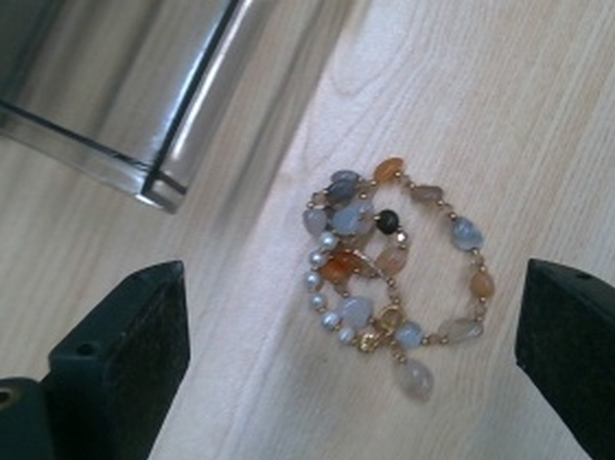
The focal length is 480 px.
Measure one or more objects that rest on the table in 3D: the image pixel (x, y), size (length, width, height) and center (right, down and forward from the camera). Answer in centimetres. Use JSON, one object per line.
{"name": "beaded bracelet", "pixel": [351, 239], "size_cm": [6.6, 5.3, 1.6], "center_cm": [2.5, 1.2, 14.2]}

